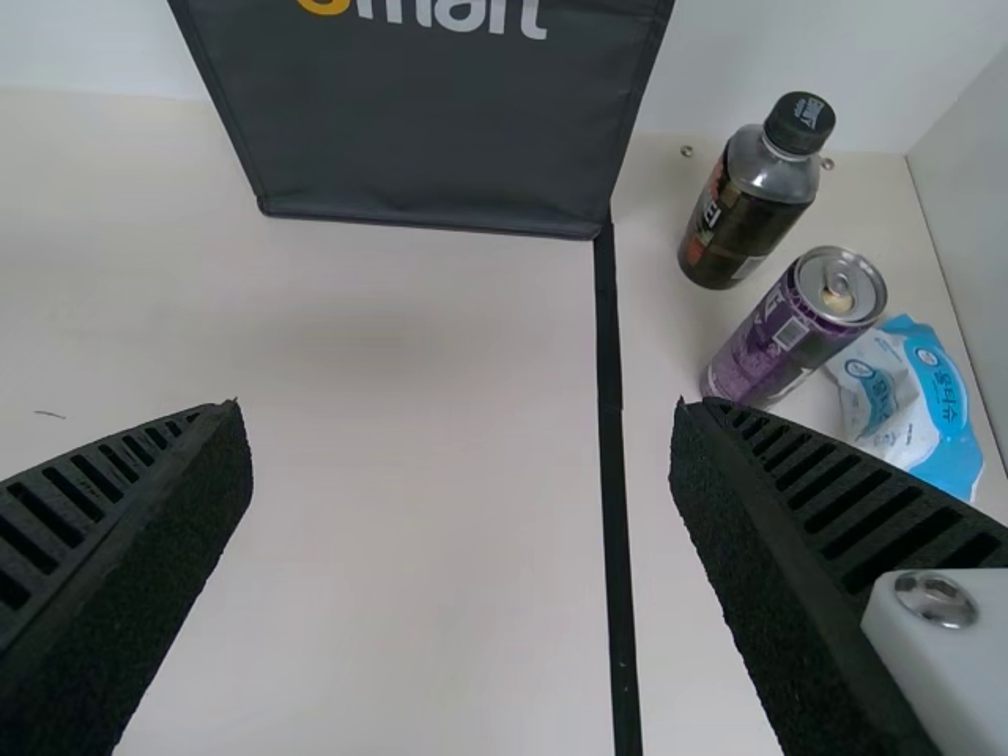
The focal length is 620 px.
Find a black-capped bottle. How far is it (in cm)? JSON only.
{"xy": [761, 188], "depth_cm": 42.4}
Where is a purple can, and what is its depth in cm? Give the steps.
Location: (830, 295)
Edge pixels: (760, 302), (821, 364)
Span in the image = sqrt((821 - 760)^2 + (364 - 302)^2) = 87 px
True span ≈ 5.2 cm
Distance from the camera = focal length * true span / span in the image = 620 * 5.2 / 87 = 37.1 cm
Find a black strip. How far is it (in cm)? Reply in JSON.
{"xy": [607, 315], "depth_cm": 51.3}
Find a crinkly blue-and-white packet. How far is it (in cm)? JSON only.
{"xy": [904, 400], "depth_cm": 42.2}
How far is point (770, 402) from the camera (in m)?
0.446
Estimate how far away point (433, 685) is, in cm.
38.6
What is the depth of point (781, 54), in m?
0.533
